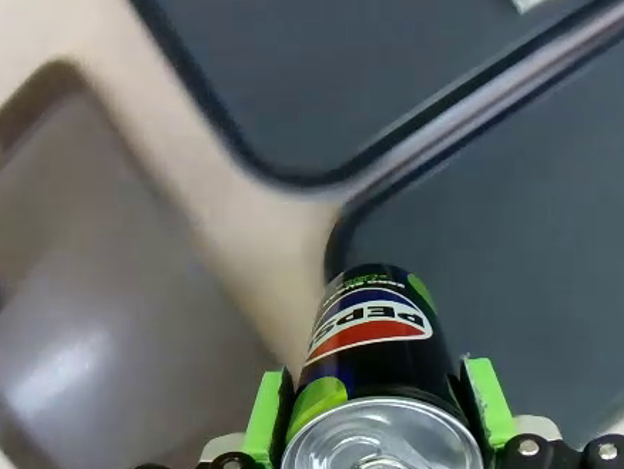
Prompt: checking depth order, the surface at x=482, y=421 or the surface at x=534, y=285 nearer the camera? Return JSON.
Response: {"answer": "surface at x=482, y=421"}

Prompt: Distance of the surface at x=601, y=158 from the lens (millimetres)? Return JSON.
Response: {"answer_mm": 310}

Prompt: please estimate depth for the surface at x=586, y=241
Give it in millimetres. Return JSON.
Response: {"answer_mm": 323}

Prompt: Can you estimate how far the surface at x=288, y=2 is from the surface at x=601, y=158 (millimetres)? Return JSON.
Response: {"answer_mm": 233}

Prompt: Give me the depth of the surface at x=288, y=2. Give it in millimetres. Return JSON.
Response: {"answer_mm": 305}

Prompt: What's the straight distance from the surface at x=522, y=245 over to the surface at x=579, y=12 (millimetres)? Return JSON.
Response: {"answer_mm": 165}

